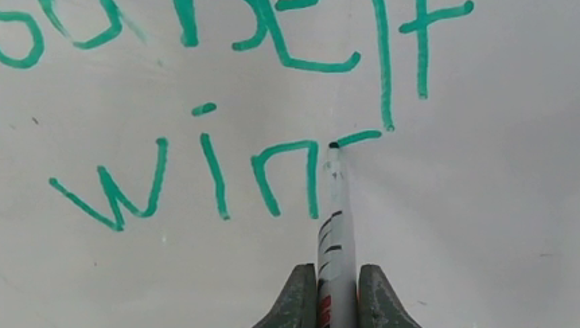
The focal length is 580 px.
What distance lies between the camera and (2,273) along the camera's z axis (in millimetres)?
245

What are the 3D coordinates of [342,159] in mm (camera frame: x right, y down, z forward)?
(18, -1, 195)

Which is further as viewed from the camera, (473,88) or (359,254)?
(359,254)

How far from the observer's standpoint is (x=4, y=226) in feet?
0.750

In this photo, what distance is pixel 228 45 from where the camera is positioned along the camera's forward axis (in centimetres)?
17.4

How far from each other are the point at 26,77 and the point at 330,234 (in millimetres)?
107

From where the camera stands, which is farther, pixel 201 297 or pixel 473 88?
pixel 201 297

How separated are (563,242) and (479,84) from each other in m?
0.078

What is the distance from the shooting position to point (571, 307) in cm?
22.7

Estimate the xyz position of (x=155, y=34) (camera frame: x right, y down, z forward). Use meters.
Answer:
(-0.038, -0.037, 0.175)

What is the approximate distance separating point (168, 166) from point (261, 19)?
0.064 m

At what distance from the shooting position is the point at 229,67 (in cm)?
17.8

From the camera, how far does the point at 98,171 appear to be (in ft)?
0.682

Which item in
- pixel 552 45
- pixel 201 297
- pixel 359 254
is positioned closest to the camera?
pixel 552 45

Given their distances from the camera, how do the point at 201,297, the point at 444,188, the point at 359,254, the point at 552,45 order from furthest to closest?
the point at 201,297, the point at 359,254, the point at 444,188, the point at 552,45

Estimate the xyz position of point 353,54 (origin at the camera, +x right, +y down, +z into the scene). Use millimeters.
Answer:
(19, -32, 171)

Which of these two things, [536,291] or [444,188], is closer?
[444,188]

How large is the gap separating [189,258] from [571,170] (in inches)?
5.72

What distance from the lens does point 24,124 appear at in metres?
0.199

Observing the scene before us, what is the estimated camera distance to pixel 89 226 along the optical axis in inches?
8.85

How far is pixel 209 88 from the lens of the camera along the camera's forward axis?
0.184m

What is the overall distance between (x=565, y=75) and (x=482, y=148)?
1.35 inches

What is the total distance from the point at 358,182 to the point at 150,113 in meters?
0.072
